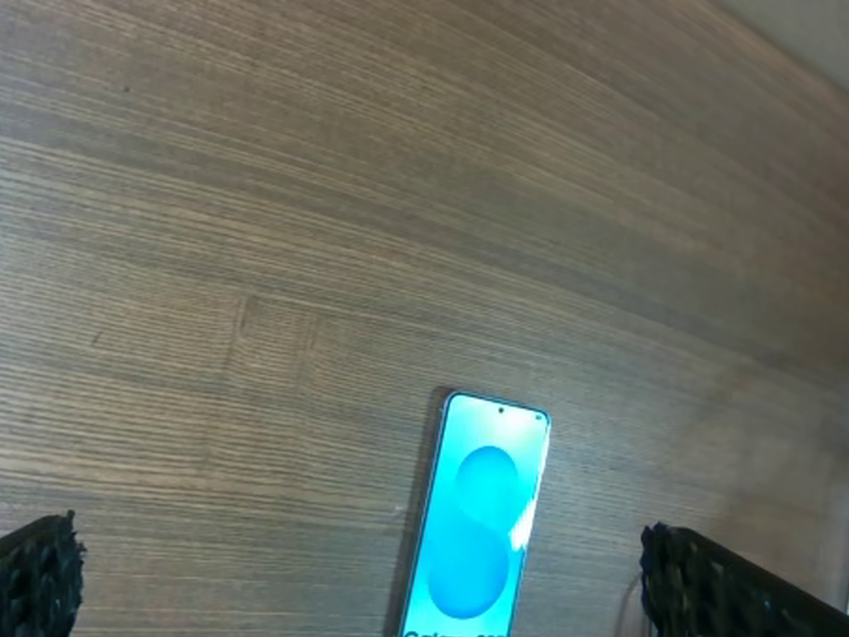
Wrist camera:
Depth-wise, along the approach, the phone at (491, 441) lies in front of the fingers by 20.9 cm.
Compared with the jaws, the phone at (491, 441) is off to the right.
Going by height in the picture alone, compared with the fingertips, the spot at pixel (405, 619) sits lower.
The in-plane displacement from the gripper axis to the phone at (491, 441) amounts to 6.6 cm to the right and 12.8 cm down.
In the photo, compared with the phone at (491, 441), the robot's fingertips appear lower.
